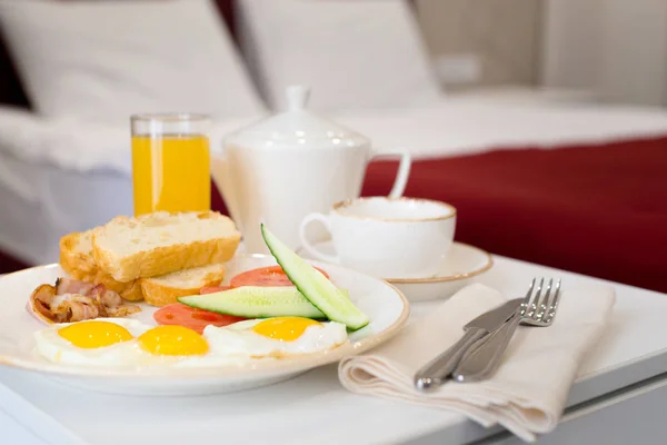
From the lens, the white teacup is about 0.917 metres away.
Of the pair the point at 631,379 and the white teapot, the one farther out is the white teapot.
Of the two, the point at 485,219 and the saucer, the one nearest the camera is the saucer.
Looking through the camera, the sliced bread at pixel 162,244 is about 0.888 metres away.
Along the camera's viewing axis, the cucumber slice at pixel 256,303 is 0.800 metres out.
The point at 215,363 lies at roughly 0.724 metres from the camera.
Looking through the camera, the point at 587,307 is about 0.872 metres away.
